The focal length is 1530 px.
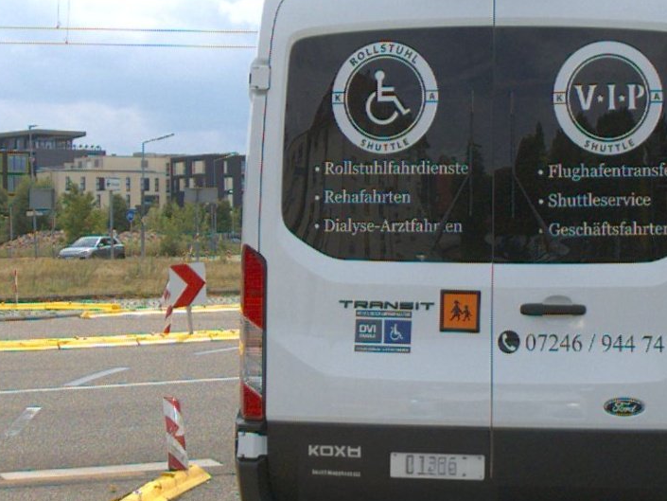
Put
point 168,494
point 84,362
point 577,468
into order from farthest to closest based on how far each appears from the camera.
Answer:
point 84,362
point 168,494
point 577,468

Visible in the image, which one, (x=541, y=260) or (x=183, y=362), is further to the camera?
(x=183, y=362)

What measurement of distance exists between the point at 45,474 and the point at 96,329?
11.5 metres

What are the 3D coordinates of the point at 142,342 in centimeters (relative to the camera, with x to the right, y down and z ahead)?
(-228, 104, 1825)

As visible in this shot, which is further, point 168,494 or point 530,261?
point 168,494

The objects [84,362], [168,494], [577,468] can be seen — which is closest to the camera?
[577,468]

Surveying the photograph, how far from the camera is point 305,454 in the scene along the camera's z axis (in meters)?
5.51

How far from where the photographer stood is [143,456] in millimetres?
9565

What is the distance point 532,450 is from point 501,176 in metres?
0.92

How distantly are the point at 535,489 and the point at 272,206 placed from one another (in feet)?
4.44

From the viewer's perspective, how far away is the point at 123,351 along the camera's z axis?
17411 mm

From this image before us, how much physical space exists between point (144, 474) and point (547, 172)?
4.81m

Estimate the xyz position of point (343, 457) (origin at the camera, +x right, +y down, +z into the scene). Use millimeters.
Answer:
(38, 707, 5486)

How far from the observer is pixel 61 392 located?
533 inches

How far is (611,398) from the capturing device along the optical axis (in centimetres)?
536

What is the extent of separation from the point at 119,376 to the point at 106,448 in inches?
177

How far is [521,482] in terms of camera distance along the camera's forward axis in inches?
212

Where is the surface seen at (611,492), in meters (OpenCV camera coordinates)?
(0.97, 0.80, 5.33)

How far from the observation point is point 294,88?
5.53 meters

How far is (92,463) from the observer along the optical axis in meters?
9.95

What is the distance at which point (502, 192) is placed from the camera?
553cm

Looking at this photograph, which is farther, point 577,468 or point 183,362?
point 183,362

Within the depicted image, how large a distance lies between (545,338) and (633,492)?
0.60 meters
